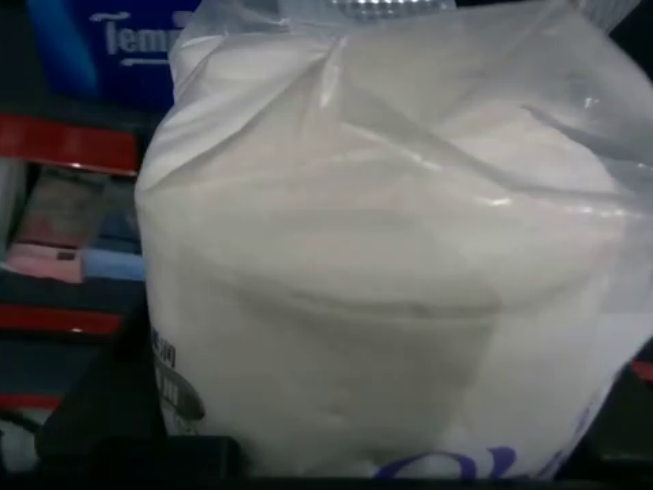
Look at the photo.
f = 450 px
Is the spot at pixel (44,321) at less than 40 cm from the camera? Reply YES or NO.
NO.

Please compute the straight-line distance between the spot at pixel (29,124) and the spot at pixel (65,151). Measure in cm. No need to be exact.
Approximately 3 cm.

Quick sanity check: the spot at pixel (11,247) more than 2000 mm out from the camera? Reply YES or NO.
NO.

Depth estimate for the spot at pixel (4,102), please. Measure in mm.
That's 359 mm.

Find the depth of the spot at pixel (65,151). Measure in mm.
Approximately 381 mm.

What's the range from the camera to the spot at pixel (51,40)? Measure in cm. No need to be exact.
34 cm, roughly.

